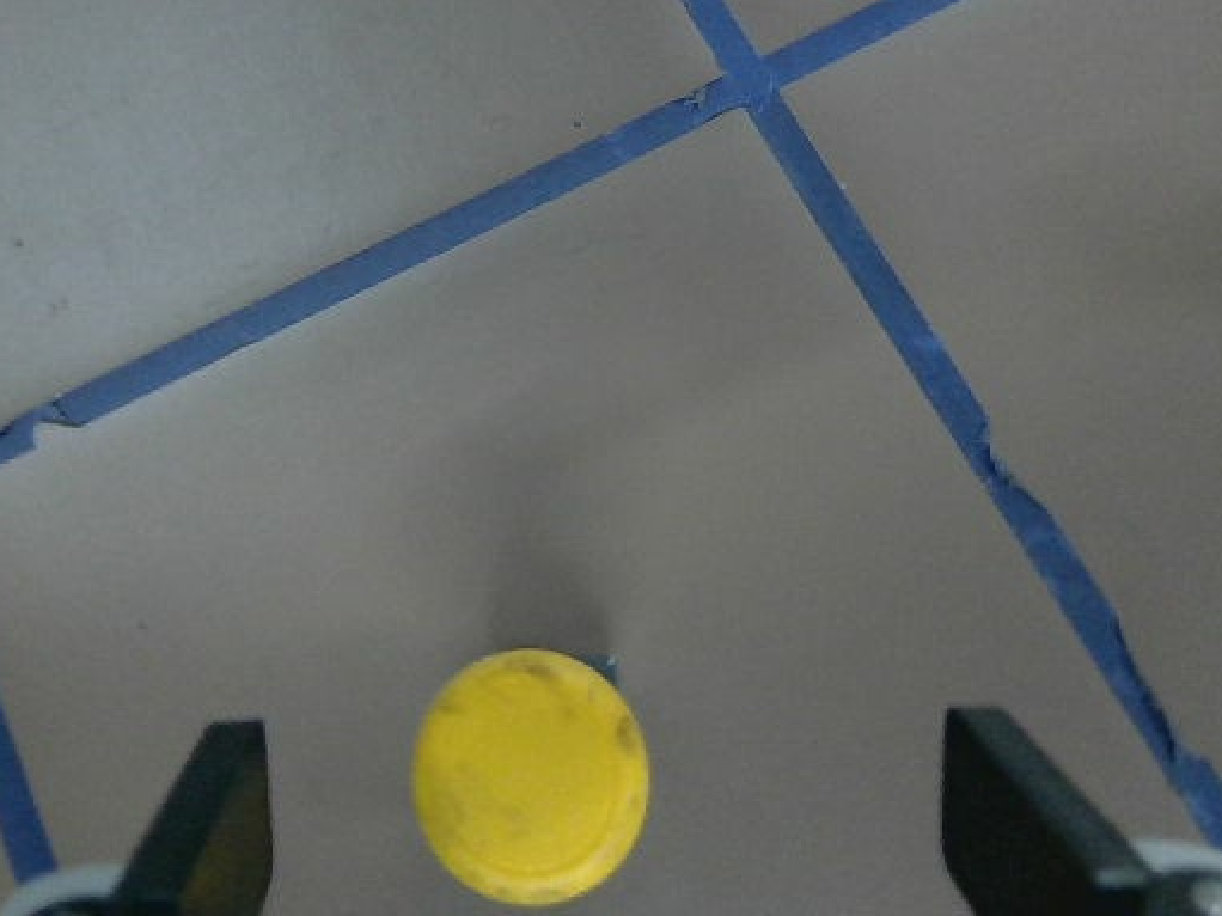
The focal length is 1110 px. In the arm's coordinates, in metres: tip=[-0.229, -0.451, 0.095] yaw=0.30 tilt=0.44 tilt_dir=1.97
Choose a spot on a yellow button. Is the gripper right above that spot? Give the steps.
Yellow button: at (529, 778)
Spot straight below the gripper: (598, 743)
Gap right in the picture ≈ -0.011 m
Gap up in the picture ≈ -0.005 m
Picture right, in the arm's axes = (cos(yaw), sin(yaw)) = (cos(0.30), sin(0.30)) = (0.955, 0.296)
Picture up, in the arm's axes = (-sin(yaw), cos(yaw)) = (-0.296, 0.955)
Move = gap right × picture right + gap up × picture up = -0.011 × (0.955, 0.296) + (-0.005) × (-0.296, 0.955) = (-0.009, -0.008) m
New position = tip + move = (-0.229, -0.451) + (-0.009, -0.008) = (-0.238, -0.459) m
Length of the move = √((-0.009)² + (-0.008)²) = 0.012 m
Lined up (within 0.02 m)? 0.012 < 0.02, so yes
